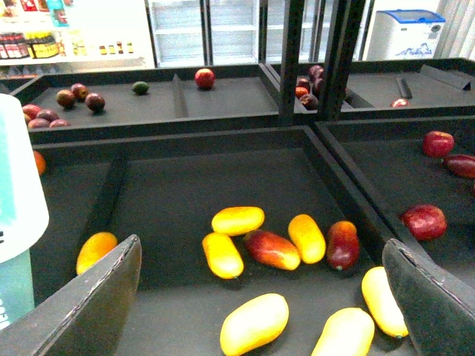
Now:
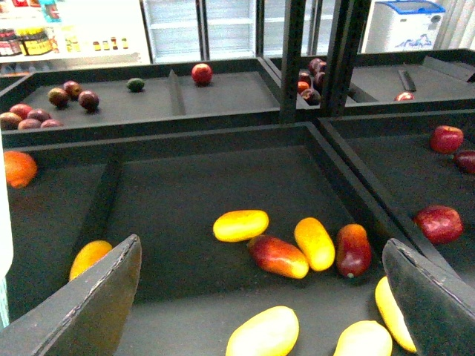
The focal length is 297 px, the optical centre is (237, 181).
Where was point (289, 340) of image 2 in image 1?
[279, 323]
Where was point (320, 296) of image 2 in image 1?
[311, 286]
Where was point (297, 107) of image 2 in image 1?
[295, 111]
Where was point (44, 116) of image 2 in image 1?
[53, 116]
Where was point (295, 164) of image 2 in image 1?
[291, 165]
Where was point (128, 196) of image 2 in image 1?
[132, 192]
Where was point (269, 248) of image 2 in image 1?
[264, 242]
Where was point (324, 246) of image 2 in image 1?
[316, 241]
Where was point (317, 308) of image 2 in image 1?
[307, 297]
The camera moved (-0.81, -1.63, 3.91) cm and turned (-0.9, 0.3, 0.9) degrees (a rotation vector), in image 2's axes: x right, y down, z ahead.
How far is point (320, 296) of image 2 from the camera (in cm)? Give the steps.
Same point in image 1: (311, 286)
Lens distortion: small
Corrected for the turn = (311, 286) rotated by (0.9, -0.3, -0.9) degrees = (311, 279)
Disparity in y = 279 - 296 = -17 px
Pixels from centre = 279 - 181 = 98 px
Depth = (focal length * move down - pixels from centre * move ahead) / disparity = (297 * (-1.63) - 98 * 3.91) / (-17) = (-484.11 - 383.18) / (-17) = -867.29 / (-17) = 51.0 cm
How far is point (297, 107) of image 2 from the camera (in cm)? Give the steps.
Same point in image 1: (295, 111)
Lens distortion: small
Corrected for the turn = (295, 111) rotated by (0.9, -0.3, -0.9) degrees = (292, 105)
Disparity in x = 292 - 297 = -5 px, too small to triangulate
Estimated depth ≈ 98.5 cm
